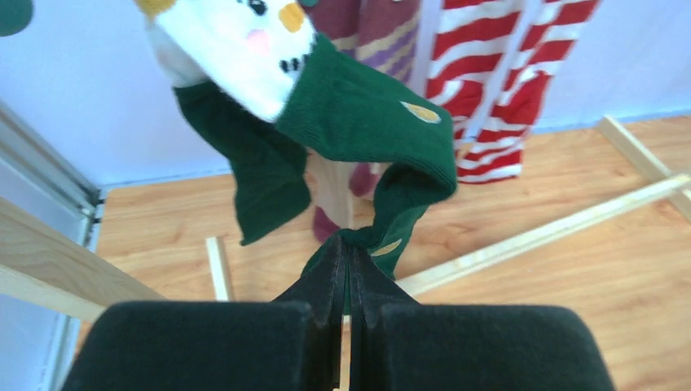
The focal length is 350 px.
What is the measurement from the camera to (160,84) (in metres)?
0.37

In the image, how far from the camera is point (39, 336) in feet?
1.25

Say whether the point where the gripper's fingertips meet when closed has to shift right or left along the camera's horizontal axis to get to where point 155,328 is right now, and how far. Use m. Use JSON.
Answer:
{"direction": "left", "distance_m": 0.018}

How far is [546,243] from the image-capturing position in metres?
0.43

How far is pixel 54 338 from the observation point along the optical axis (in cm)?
38.4

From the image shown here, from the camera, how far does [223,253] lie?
16.21 inches

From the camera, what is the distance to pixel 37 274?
11.4cm

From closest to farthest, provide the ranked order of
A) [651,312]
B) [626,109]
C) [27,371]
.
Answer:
[27,371], [651,312], [626,109]

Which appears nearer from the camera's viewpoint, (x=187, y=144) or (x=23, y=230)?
(x=23, y=230)

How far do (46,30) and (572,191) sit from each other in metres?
0.61

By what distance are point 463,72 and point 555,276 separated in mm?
292

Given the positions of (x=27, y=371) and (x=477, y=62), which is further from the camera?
(x=27, y=371)

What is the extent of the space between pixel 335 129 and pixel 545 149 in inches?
19.57

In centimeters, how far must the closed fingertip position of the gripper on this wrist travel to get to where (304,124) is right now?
5.5

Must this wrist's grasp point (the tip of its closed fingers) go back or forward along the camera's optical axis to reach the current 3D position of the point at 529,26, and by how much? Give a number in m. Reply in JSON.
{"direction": "forward", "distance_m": 0.079}

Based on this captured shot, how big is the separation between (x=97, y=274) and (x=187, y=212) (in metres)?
0.32

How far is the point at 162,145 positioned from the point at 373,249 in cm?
40.3

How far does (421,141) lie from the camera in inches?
4.79

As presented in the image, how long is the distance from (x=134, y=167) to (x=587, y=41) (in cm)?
59.7

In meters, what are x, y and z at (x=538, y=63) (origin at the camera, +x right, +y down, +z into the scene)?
(0.137, -0.100, 0.256)

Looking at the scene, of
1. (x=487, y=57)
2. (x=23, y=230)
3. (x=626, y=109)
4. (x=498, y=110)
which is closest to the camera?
(x=23, y=230)

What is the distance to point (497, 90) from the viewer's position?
0.896 feet

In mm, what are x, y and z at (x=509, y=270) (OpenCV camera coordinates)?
(189, 85, 419)

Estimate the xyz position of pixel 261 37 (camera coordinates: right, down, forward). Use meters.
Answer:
(-0.031, -0.055, 0.118)

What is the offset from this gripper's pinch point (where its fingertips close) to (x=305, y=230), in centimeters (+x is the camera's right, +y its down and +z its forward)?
(-5.7, 2.1, 29.1)

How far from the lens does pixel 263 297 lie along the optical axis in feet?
1.30

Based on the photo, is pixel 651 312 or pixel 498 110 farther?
pixel 651 312
